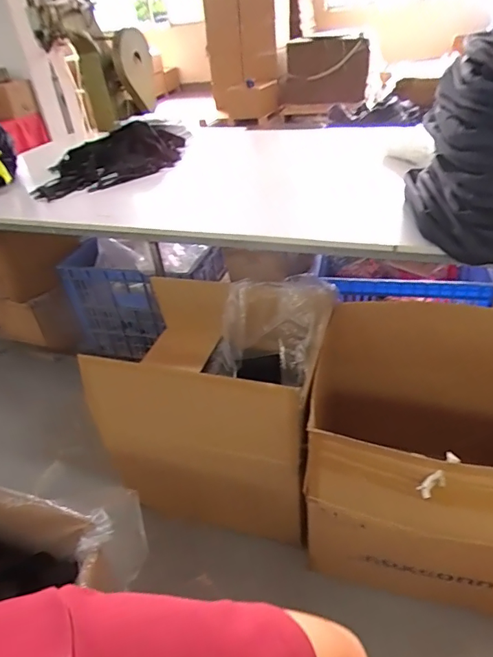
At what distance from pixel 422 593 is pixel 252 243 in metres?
1.061

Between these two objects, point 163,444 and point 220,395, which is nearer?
point 220,395

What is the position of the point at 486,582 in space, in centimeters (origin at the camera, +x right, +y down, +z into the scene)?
(56.1, 59.4, 103.8)

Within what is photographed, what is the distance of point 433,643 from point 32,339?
6.608ft

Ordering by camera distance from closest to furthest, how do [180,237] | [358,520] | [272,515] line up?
[358,520]
[272,515]
[180,237]

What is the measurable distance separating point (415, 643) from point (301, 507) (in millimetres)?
428

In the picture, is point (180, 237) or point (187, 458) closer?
point (187, 458)

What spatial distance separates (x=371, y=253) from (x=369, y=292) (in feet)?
1.175

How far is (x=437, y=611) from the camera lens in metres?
1.147

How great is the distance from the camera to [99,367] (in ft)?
3.753

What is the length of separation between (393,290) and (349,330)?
342 millimetres

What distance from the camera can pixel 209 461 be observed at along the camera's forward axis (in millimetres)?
1237

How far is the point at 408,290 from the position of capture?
1557mm

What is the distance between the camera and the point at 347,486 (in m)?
0.991

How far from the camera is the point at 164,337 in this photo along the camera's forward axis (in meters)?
1.591

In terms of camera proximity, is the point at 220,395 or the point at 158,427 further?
the point at 158,427

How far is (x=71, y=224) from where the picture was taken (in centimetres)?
154.9

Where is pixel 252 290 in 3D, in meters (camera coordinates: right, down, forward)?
(0.019, -0.119, 1.379)

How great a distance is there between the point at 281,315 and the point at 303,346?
131mm

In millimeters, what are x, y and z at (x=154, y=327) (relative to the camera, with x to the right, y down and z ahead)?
(-417, -4, 2026)

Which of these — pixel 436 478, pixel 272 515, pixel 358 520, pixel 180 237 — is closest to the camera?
pixel 436 478

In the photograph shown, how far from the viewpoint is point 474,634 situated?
1091 mm

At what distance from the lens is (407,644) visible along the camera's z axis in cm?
112.0
